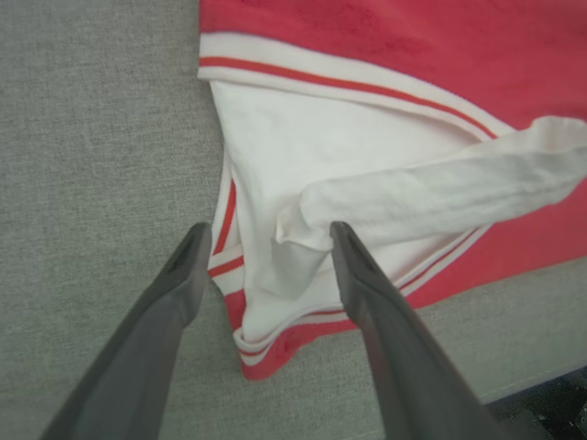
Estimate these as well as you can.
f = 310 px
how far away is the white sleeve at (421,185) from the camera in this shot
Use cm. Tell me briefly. The z-distance from the camera to the white sleeve at (421,185) is 12.7 cm.
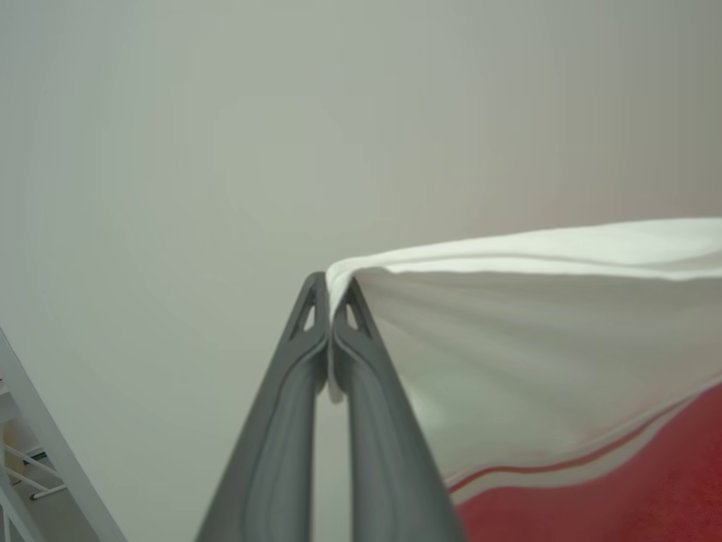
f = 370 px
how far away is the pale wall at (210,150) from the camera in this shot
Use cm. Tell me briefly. The z-distance from the camera to the pale wall at (210,150) is 28.4 cm.
